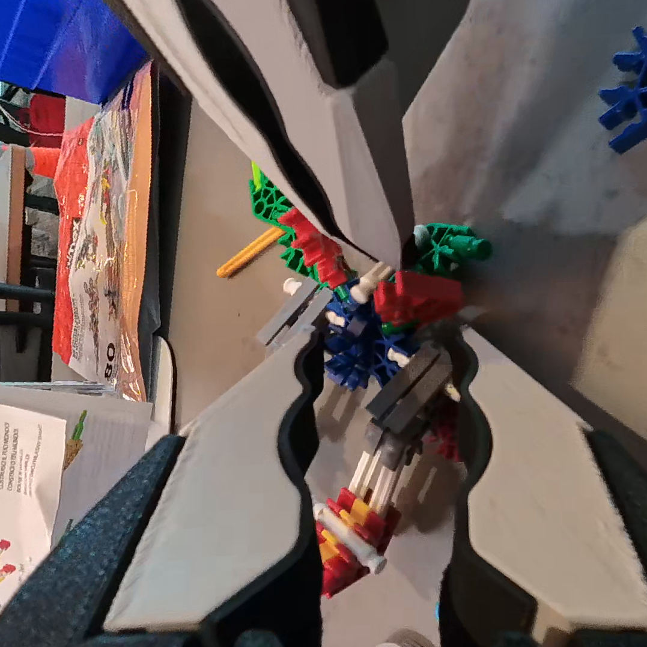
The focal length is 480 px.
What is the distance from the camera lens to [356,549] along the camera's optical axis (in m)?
0.135

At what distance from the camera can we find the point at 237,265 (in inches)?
10.70

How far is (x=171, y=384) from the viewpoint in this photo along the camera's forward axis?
1.095 feet

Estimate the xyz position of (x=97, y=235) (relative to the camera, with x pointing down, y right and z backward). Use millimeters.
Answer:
(-72, -192, -473)

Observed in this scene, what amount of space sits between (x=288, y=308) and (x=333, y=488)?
7.9 cm

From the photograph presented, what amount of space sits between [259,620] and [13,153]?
1.831 meters

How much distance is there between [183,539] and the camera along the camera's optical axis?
73 mm

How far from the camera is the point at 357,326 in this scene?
0.153 metres

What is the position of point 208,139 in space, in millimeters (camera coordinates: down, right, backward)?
(-107, -65, -323)

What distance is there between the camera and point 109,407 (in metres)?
0.283

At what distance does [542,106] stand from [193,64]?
93mm

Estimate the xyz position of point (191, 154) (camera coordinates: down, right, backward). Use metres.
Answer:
(-0.105, -0.081, -0.344)

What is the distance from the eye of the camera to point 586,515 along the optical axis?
6.7cm

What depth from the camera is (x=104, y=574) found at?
2.71 inches

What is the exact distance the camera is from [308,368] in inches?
4.74
